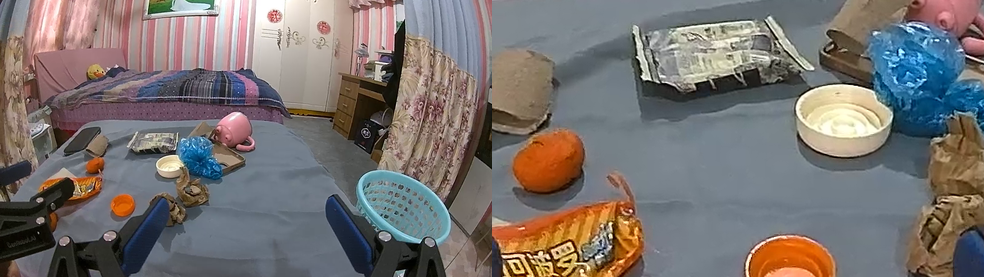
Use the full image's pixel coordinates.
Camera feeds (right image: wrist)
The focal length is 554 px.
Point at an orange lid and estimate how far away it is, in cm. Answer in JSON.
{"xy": [788, 272], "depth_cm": 24.6}
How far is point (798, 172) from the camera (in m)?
0.313
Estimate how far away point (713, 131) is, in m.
0.351
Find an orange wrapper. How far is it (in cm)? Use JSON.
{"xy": [545, 269], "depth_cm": 23.8}
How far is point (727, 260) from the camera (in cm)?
25.6
